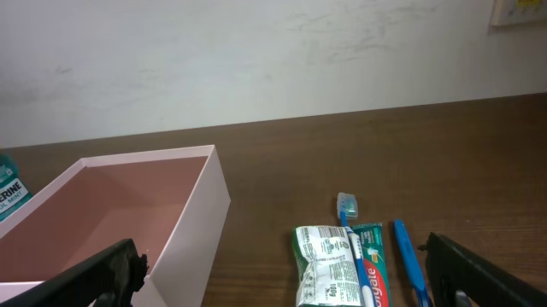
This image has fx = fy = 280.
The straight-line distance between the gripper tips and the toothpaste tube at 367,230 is 24 centimeters.
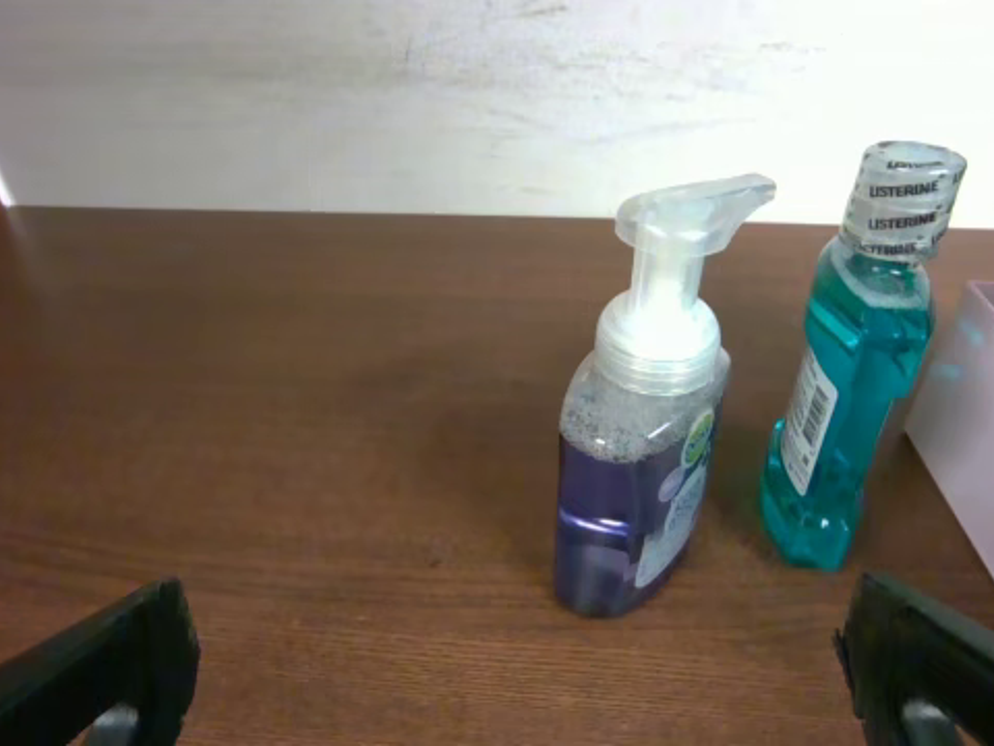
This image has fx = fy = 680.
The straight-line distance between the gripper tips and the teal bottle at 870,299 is 19 centimeters.
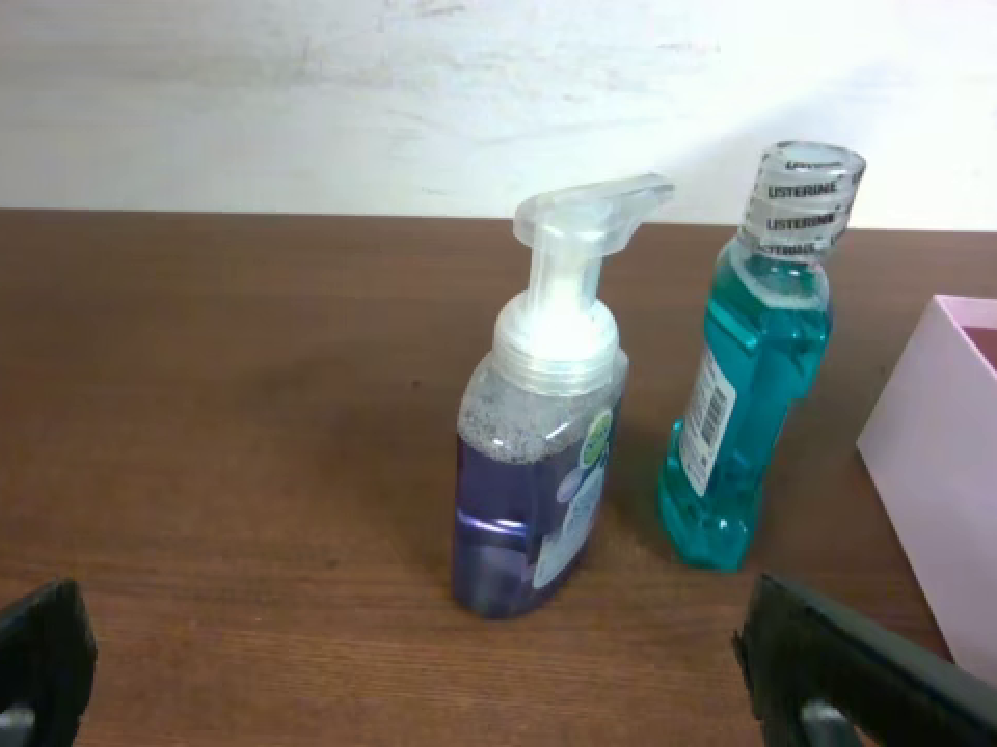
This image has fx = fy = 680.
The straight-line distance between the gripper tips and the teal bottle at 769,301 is 19 centimeters.
